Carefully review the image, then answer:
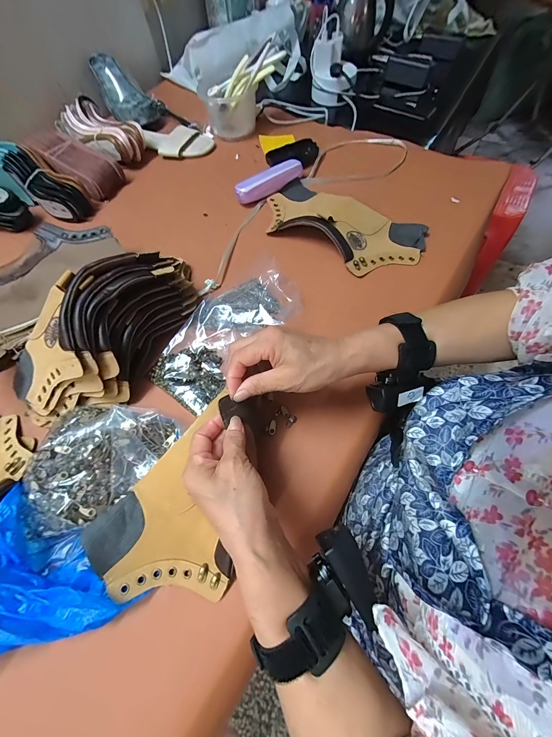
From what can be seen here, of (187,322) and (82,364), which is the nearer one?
(82,364)

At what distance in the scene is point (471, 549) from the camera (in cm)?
16.4

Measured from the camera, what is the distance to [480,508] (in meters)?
0.186

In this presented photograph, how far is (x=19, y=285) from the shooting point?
416mm

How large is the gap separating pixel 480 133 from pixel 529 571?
2.081 m

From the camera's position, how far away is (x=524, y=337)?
239 millimetres

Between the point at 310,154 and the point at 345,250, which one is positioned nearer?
the point at 345,250

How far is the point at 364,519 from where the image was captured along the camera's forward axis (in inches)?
12.57

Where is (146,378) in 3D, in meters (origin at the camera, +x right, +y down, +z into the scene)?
(-0.191, 0.015, 0.398)

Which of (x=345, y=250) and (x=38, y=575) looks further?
(x=345, y=250)

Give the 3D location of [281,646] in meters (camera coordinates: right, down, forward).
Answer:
(0.004, 0.187, 0.183)

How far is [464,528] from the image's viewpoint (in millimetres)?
174

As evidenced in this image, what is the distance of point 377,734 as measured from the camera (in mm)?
166

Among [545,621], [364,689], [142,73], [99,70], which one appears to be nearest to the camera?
[545,621]

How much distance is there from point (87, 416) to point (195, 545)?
0.204m

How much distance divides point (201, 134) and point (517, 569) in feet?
2.786

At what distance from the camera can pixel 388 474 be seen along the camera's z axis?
0.321 metres

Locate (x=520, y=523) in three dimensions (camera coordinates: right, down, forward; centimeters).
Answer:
(15.3, 9.7, 17.0)

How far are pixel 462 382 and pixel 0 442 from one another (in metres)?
0.560

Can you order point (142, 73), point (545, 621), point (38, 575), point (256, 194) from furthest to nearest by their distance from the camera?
point (142, 73) → point (256, 194) → point (38, 575) → point (545, 621)

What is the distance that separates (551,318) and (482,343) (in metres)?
0.051

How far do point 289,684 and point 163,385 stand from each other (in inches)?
12.66

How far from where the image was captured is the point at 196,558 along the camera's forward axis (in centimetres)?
29.1
